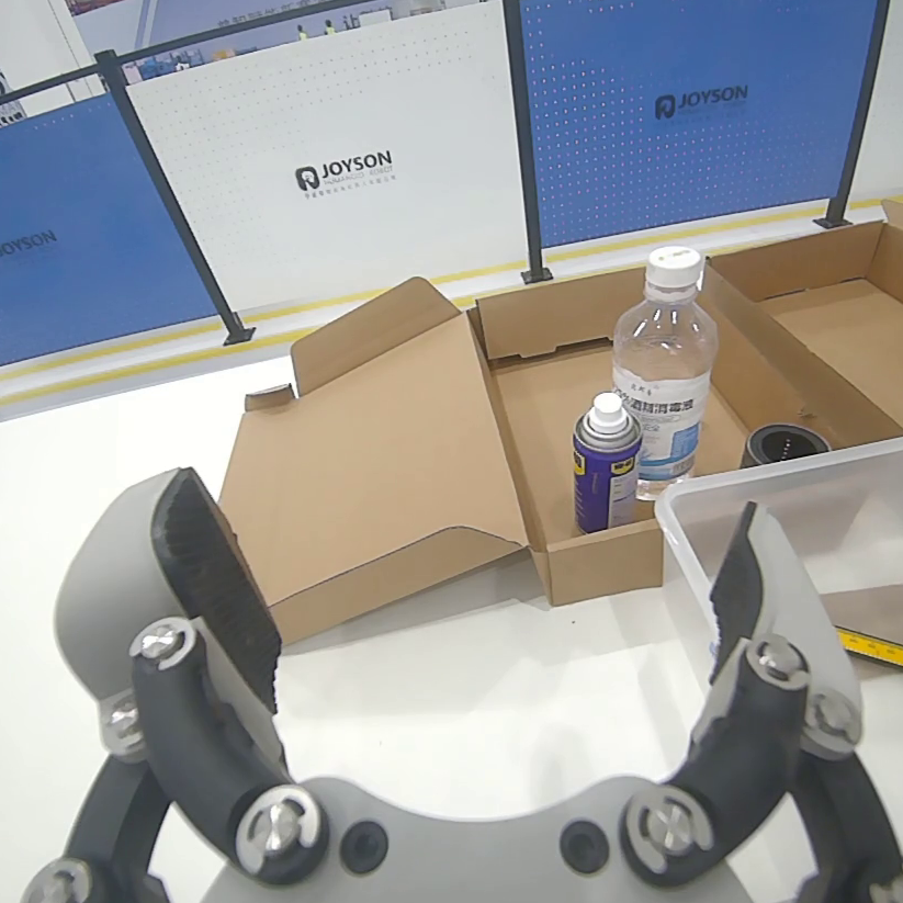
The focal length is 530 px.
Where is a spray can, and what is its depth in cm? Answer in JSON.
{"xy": [606, 460], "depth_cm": 33.3}
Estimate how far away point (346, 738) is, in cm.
32.1
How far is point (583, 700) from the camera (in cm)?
31.6
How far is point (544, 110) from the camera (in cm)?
206.5
